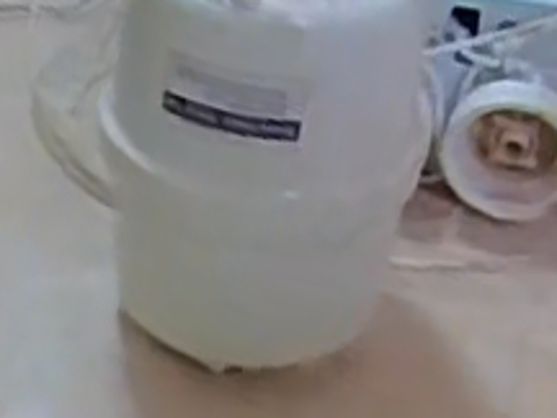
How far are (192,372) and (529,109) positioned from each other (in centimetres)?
37.9

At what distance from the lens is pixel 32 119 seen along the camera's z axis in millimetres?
1421

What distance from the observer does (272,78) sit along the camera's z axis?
1.01 m

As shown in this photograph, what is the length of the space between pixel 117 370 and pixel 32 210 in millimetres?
231

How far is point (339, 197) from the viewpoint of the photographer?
41.52 inches

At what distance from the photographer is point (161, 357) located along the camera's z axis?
3.820 ft

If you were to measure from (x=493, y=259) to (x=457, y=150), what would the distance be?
0.11 metres

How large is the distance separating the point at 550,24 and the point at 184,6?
0.38 m

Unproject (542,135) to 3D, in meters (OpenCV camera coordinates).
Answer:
(0.222, -0.063, 1.321)

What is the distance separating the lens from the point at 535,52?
1278mm

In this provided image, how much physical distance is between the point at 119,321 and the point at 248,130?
24.1 cm

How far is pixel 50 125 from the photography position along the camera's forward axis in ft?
4.64

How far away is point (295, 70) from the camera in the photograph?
1.01 m

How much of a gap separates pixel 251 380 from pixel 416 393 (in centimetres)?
12.2

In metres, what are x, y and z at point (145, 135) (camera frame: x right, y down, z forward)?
(-0.090, -0.050, 1.034)

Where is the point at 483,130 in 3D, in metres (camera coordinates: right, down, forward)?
(0.176, -0.069, 1.346)

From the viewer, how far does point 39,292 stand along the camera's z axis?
1216mm

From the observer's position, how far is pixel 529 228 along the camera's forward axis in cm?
133.4
